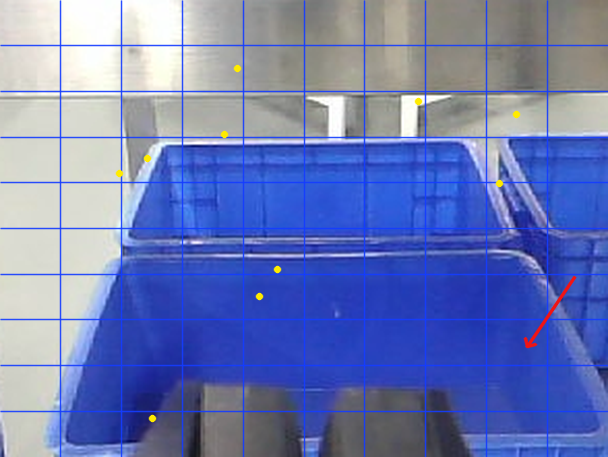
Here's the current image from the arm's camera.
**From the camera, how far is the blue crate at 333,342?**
approx. 106.8 centimeters

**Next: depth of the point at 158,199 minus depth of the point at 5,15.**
approx. 73.3 centimeters

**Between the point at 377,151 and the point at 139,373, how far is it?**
approx. 47.9 centimeters

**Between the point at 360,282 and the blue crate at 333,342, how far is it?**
approx. 7.2 centimeters

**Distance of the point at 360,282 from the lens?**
approx. 104.7 centimeters

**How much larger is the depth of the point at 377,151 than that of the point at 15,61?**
approx. 80.6 centimeters

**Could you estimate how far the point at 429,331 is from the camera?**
approx. 107.1 centimeters

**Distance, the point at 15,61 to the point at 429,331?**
approx. 62.9 centimeters

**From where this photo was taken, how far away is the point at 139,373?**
approx. 104.0 centimeters

